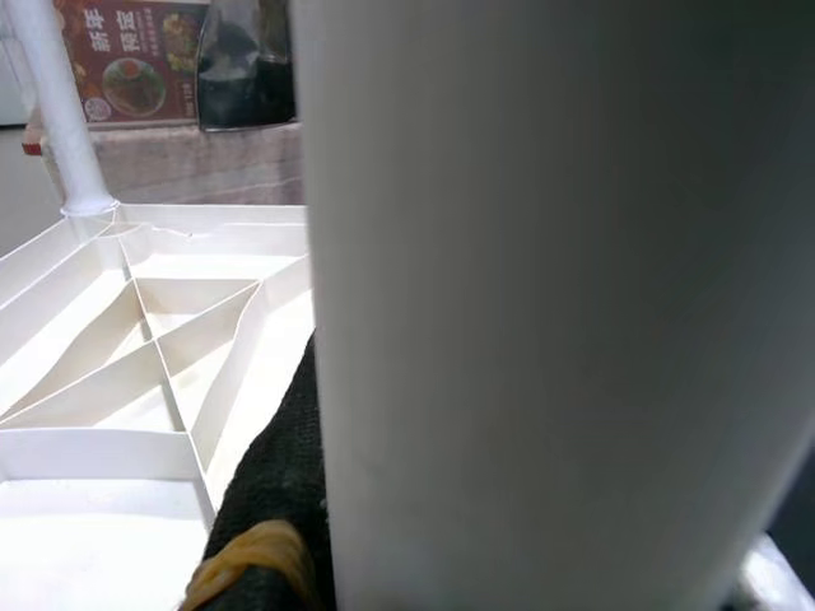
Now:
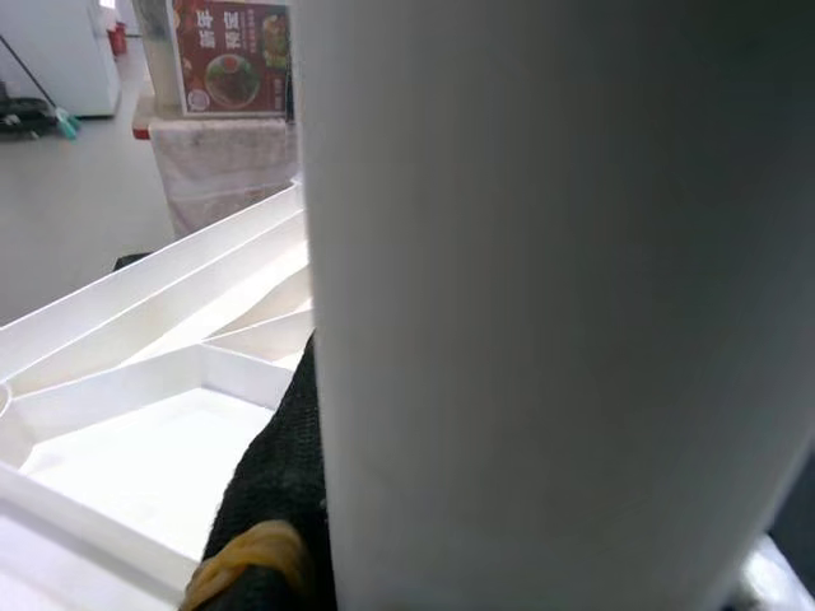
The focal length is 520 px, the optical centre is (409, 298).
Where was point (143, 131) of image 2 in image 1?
[34, 146]
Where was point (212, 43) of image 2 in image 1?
[106, 46]
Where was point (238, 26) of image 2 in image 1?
[135, 26]
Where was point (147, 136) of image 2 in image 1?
[38, 151]
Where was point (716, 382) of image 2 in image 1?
out of view
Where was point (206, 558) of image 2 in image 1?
on the gripper
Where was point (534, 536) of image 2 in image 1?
out of view
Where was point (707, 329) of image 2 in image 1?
out of view
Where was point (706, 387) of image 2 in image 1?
out of view
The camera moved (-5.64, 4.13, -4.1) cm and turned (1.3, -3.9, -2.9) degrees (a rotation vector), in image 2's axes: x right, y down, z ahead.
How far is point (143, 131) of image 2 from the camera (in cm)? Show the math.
In image 1: (34, 146)
Lens distortion: small
With the camera's turn undone = (34, 146) rotated by (-1.3, 3.9, 2.9) degrees = (95, 148)
Shift in x = 95 − 143 = -48 px
Pixels from centre = 95 − 409 = -314 px
Depth = (focal length × move right − pixels from centre × move ahead) ÷ shift = (520 × (-5.64) − (-314) × (-4.1)) ÷ (-48) = (-2932.8 − 1287.4) ÷ (-48) = -4220.2 ÷ (-48) = 87.9 cm
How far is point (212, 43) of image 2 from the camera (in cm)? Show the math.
In image 1: (106, 46)
Lens distortion: small
With the camera's turn undone = (106, 46) rotated by (-1.3, 3.9, 2.9) degrees = (167, 56)
Shift in x = 167 − 212 = -45 px
Pixels from centre = 167 − 409 = -242 px
Depth = (focal length × move right − pixels from centre × move ahead) ÷ shift = (520 × (-5.64) − (-242) × (-4.1)) ÷ (-45) = (-2932.8 − 992.2) ÷ (-45) = -3925 ÷ (-45) = 87.2 cm
